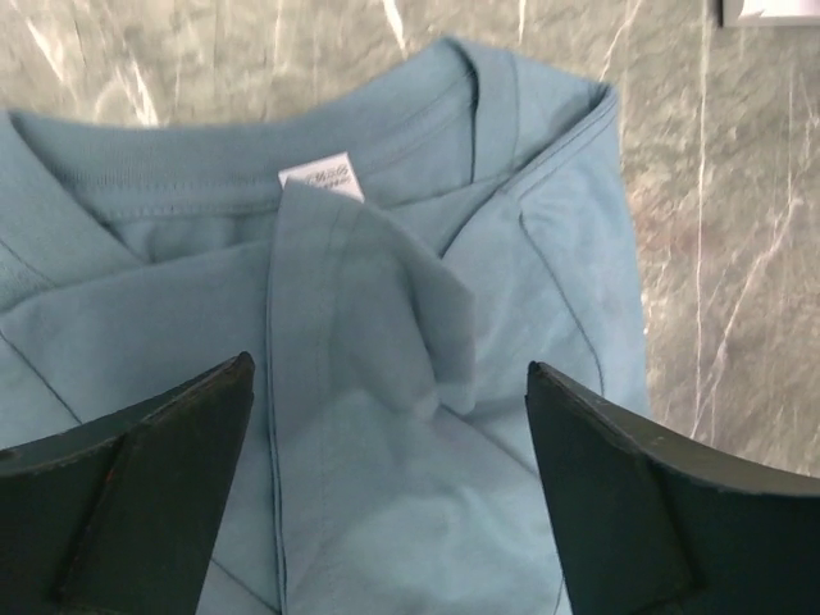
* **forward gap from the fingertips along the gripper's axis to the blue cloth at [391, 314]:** 4.2 cm
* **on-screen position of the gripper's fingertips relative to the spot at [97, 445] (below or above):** above
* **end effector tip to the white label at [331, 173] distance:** 8.0 cm
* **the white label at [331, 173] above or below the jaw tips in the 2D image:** above
